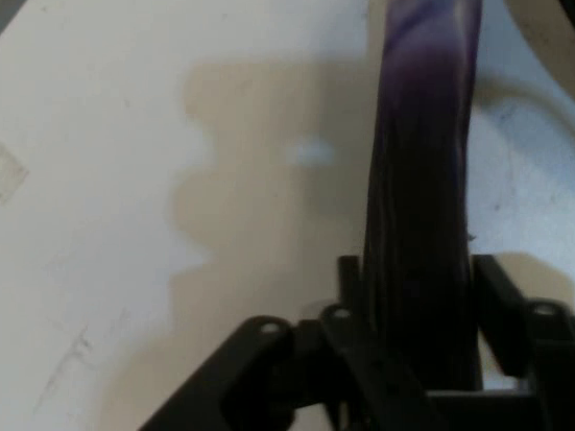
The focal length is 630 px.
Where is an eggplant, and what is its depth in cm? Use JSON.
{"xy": [417, 277], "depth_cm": 16.2}
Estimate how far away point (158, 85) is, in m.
0.240
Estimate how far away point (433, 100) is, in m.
0.165
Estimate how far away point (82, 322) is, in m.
0.242
